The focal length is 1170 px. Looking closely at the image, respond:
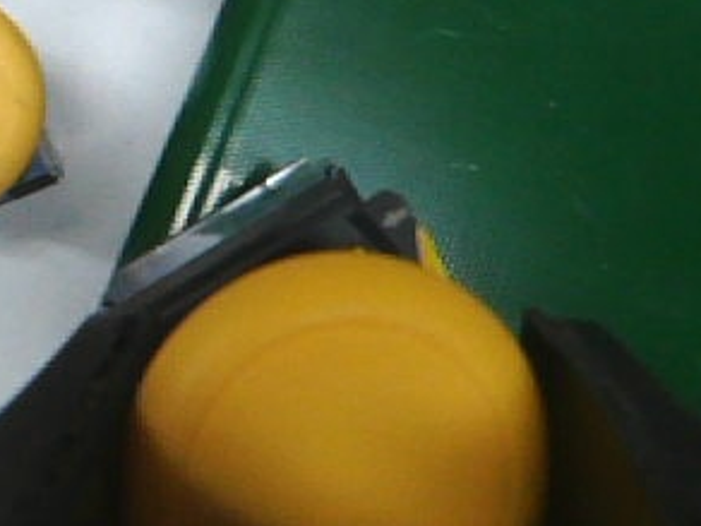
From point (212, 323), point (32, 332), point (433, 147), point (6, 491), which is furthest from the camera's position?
point (32, 332)

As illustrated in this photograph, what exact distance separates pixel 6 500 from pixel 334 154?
0.120 meters

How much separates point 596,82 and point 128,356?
12.1 centimetres

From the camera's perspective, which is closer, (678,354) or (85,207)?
(678,354)

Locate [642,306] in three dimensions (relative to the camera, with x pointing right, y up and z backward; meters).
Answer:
(0.051, -0.007, -0.209)

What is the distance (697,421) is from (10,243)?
187 mm

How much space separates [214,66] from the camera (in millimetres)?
198

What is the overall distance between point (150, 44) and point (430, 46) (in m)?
0.084

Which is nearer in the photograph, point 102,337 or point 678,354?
point 102,337

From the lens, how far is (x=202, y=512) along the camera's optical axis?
105 millimetres

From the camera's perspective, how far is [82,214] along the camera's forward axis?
0.848ft

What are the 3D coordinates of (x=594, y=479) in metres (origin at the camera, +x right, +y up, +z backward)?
(0.021, -0.018, -0.103)

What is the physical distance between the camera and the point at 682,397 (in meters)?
0.212

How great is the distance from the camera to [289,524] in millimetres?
104

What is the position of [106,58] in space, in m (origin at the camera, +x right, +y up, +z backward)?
(-0.054, 0.045, -0.258)

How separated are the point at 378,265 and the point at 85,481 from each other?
3.4 cm

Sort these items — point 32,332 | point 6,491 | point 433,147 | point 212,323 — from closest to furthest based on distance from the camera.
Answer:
point 6,491, point 212,323, point 433,147, point 32,332

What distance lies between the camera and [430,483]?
10.6 cm

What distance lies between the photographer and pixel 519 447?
10.9cm

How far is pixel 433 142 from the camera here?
0.659 feet

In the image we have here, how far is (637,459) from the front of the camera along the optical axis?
0.093 meters

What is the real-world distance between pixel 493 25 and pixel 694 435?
0.118 metres
